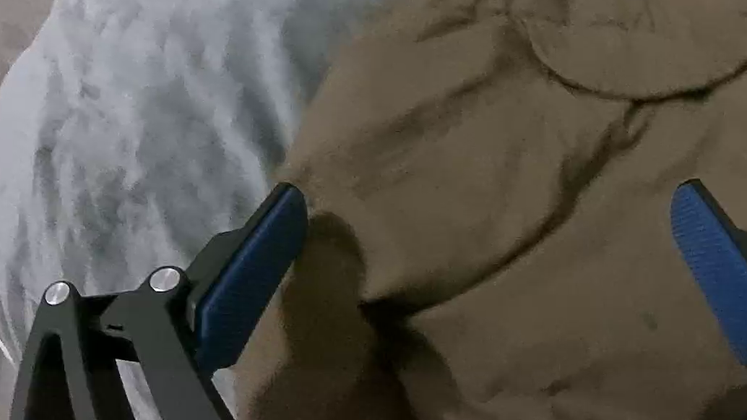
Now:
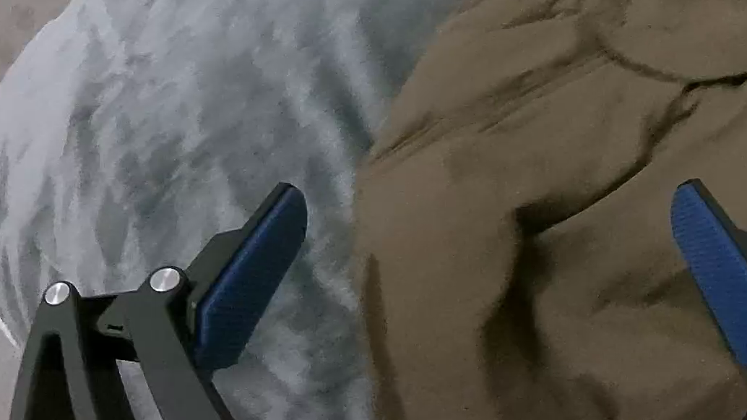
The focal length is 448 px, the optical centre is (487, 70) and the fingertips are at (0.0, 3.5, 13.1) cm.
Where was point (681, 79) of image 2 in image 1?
[625, 99]
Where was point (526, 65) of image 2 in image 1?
[417, 98]
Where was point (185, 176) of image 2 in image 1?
[128, 213]
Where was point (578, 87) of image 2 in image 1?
[485, 120]
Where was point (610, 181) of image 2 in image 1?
[509, 251]
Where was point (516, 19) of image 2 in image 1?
[429, 28]
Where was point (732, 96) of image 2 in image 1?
[692, 115]
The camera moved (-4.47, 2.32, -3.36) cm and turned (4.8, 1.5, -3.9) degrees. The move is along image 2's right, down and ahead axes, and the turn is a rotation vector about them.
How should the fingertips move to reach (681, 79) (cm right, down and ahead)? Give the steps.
In image 1: (625, 99)
Lens distortion: too large to triangulate
Estimated depth ≈ 19.7 cm
Right of the camera ≈ 9.1 cm
Down from the camera ≈ 0.4 cm
From the fingertips = (right, down, depth) - fingertips = (9.1, 0.4, 19.7) - (0.0, 3.5, 13.1) = (9.1, -3.1, 6.6) cm
Between the fingers? no
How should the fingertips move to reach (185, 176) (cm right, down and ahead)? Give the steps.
In image 1: (128, 213)
Lens distortion: too large to triangulate
Estimated depth ≈ 20.4 cm
Right of the camera ≈ -17.0 cm
Down from the camera ≈ 5.9 cm
From the fingertips = (right, down, depth) - fingertips = (-17.0, 5.9, 20.4) - (0.0, 3.5, 13.1) = (-17.0, 2.4, 7.3) cm
Between the fingers? no
